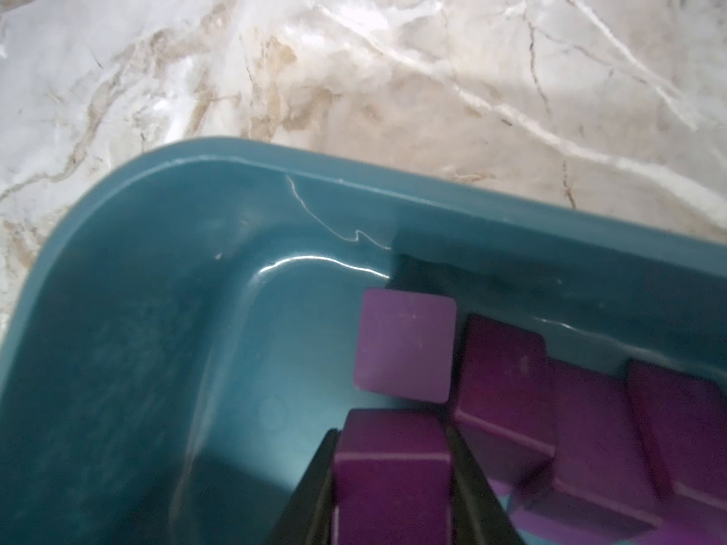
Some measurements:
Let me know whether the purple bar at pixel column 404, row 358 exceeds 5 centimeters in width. Nope
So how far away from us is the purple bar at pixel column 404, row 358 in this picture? About 9.3 centimeters from the camera.
